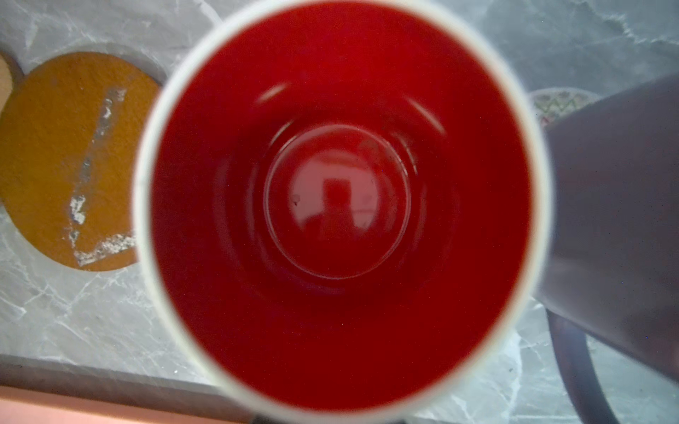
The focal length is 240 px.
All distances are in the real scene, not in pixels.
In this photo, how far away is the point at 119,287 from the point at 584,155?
22.1 centimetres

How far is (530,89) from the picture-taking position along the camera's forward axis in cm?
12.9

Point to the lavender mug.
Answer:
(617, 219)

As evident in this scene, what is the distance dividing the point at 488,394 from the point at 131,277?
221mm

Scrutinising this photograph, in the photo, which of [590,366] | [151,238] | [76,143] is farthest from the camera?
[76,143]

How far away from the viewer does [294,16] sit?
5.0cm

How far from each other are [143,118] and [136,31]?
0.169 feet

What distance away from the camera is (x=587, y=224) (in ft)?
0.211

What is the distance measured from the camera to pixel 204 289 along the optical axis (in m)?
0.061

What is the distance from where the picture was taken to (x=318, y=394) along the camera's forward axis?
2.12 inches

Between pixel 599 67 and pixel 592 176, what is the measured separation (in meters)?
0.115

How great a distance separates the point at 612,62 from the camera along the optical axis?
12.7 cm

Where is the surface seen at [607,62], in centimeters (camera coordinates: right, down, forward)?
(14.8, -7.2, 12.7)

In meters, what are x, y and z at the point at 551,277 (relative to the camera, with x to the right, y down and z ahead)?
(0.075, 0.023, 0.081)

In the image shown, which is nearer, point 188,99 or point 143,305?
point 188,99

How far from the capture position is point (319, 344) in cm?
7.0

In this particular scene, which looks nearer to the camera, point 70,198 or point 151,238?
point 151,238

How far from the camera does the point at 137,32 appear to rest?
0.135m
